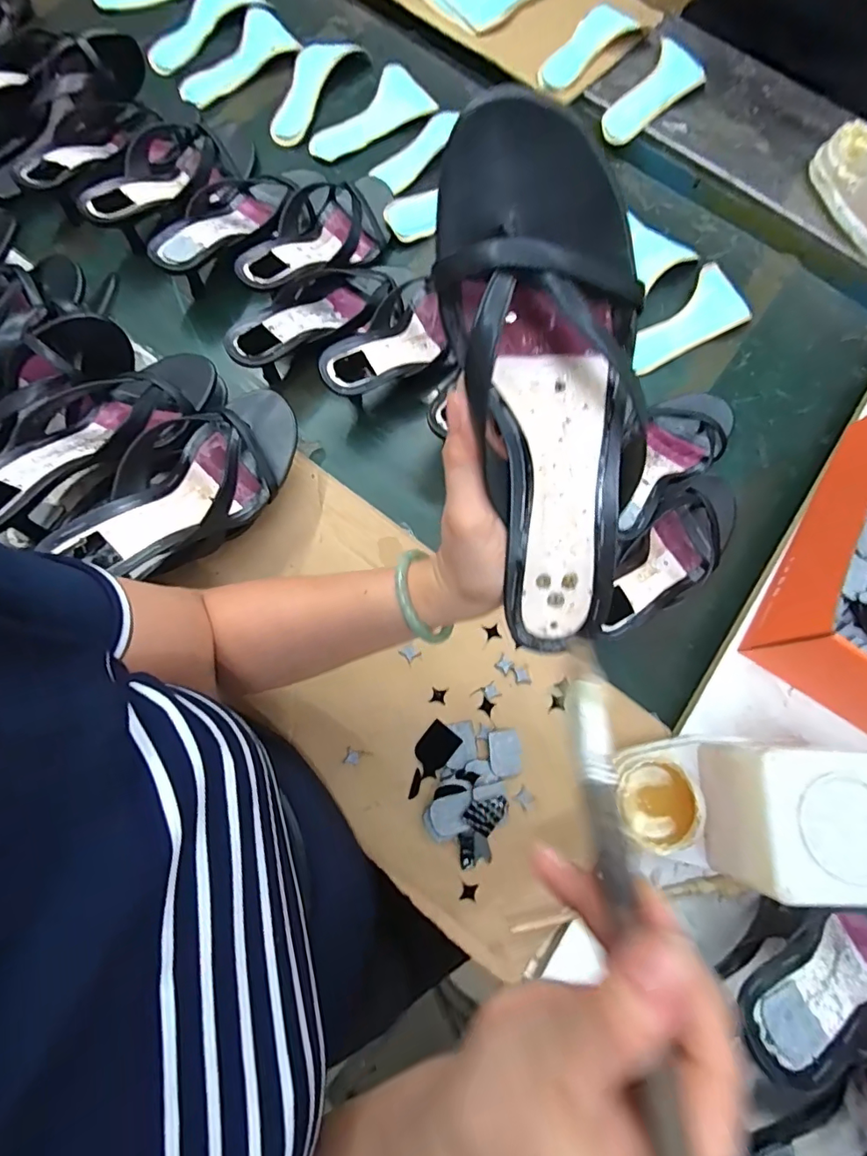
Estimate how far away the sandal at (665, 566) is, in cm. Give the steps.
Edge pixels: (710, 474), (616, 636)
Actual size: about 18.2 cm
Size in the image = sqrt((710 - 616)^2 + (636 - 474)^2) = 187 px
Focal length: about 500 px
Depth = focal length * actual size / size in the image = 500 * 18.2 / 187 = 48.7 cm
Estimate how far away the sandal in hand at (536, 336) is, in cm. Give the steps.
Edge pixels: (479, 99), (598, 627)
Actual size: about 25.8 cm
Size in the image = sqrt((598 - 479)^2 + (627 - 99)^2) = 541 px
Depth = focal length * actual size / size in the image = 500 * 25.8 / 541 = 23.8 cm
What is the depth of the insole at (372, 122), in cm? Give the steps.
Edge pixels: (315, 159), (408, 72)
Actual size: about 16.6 cm
Size in the image = sqrt((408 - 315)^2 + (159 - 72)^2) = 127 px
Depth = focal length * actual size / size in the image = 500 * 16.6 / 127 = 65.4 cm
